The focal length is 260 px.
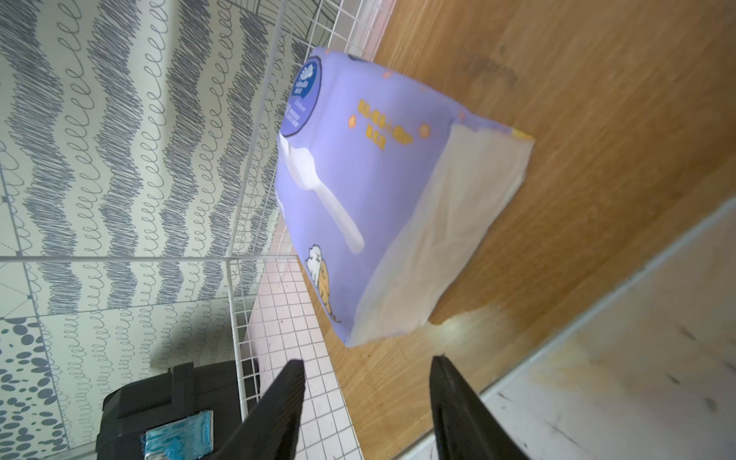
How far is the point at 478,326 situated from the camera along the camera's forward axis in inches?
4.73

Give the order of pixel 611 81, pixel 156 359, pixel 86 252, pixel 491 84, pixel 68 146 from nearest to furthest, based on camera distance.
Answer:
pixel 611 81, pixel 491 84, pixel 68 146, pixel 86 252, pixel 156 359

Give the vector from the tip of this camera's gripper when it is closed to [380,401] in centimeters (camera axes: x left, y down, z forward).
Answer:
(-1.0, 5.6, 7.1)

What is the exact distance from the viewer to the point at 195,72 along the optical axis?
27.4 cm

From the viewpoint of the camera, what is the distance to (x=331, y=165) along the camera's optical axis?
11.3cm

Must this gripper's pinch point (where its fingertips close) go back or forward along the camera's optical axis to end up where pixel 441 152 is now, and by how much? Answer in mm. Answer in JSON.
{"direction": "back", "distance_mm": 21}

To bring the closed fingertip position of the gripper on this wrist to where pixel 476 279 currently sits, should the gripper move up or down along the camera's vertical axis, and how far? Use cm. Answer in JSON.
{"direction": "up", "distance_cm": 2.7}

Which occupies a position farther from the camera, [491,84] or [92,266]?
[92,266]

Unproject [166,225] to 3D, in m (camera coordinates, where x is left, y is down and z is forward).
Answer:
(0.269, 0.000, 0.349)

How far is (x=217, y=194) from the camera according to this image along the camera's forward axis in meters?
0.36

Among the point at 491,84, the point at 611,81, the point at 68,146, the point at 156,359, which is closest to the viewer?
the point at 611,81

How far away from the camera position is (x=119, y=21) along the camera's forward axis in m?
0.23

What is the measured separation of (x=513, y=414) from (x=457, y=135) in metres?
0.12

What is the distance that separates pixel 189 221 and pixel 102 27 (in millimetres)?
207

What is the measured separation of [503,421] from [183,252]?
429mm

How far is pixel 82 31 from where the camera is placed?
22.3cm

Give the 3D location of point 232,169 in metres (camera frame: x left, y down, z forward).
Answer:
(0.178, -0.070, 0.347)

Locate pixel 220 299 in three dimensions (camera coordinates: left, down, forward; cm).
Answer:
(26.4, 12.7, 47.1)

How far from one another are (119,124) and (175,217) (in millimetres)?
120

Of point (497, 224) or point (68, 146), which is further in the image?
point (68, 146)

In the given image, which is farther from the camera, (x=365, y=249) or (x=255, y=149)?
(x=255, y=149)

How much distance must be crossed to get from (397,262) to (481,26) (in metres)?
0.12

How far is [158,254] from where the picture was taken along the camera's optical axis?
1.206 feet

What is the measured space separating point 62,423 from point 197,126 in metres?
0.58

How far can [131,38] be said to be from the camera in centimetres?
23.8

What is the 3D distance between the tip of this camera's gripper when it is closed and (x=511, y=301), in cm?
6.7

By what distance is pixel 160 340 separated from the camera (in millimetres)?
460
